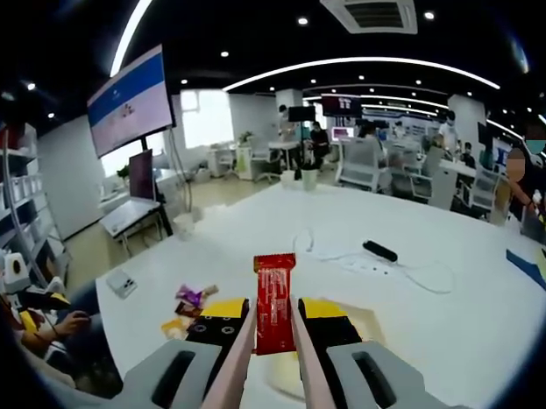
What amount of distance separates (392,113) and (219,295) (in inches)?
240.60

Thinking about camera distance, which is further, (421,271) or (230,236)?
(230,236)

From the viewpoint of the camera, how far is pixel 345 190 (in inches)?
37.19

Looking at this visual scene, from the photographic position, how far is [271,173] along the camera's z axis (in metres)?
3.949

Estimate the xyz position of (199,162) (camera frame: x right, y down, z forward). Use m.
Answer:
(-2.008, -1.165, 4.716)

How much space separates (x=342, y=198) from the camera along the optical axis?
846 millimetres

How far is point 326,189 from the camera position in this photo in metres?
0.970

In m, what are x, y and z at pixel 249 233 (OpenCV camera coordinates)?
(-0.082, 0.100, 0.634)

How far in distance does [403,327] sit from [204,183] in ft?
14.999

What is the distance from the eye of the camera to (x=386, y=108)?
4.475 m

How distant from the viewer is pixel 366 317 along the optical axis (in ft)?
0.875

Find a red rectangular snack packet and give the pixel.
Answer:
(274, 302)

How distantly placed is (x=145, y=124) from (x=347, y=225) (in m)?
0.844

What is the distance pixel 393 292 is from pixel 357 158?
1724 millimetres

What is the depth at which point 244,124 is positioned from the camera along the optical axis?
17.806 feet

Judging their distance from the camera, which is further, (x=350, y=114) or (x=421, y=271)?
(x=350, y=114)

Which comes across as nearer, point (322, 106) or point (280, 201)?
point (280, 201)

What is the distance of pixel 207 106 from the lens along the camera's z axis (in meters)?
4.495
